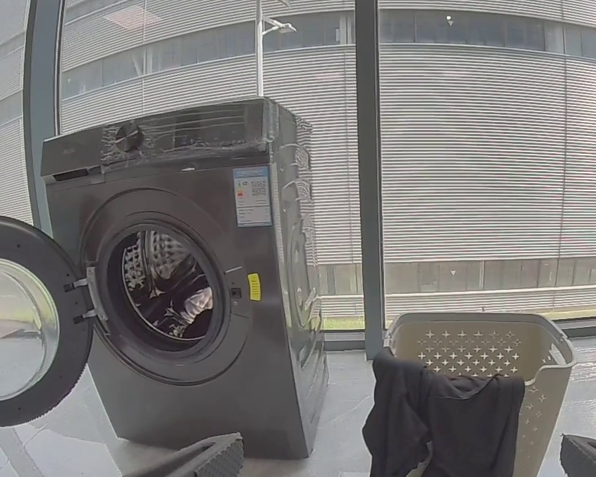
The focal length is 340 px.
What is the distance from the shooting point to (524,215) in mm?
1129

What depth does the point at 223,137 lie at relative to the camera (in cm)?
64.1

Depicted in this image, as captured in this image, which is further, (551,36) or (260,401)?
(551,36)

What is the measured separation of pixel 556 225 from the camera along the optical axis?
110.2 centimetres

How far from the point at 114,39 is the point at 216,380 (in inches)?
59.67

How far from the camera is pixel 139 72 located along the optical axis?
1.410 m

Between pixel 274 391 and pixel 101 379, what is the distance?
505mm

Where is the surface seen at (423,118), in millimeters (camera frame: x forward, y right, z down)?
(1149, 432, -440)

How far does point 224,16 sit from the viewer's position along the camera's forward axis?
127.9cm

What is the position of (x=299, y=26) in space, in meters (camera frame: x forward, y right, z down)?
(1.207, -0.029, -0.792)

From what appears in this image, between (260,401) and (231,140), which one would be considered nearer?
(231,140)

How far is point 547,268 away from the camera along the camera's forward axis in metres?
1.152

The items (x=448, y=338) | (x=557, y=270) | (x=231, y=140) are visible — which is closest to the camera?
(x=231, y=140)

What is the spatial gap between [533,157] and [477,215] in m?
0.314

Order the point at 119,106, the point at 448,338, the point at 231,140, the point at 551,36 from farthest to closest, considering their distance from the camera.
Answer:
the point at 119,106 > the point at 551,36 > the point at 448,338 > the point at 231,140

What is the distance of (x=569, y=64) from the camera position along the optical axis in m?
0.965

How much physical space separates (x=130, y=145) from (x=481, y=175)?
1100 millimetres

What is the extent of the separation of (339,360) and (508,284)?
748 millimetres

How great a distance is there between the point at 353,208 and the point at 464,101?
1.862 feet

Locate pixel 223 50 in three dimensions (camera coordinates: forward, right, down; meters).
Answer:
(1.302, -0.317, -0.729)

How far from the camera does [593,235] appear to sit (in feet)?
3.502

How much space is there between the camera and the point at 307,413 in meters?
0.801
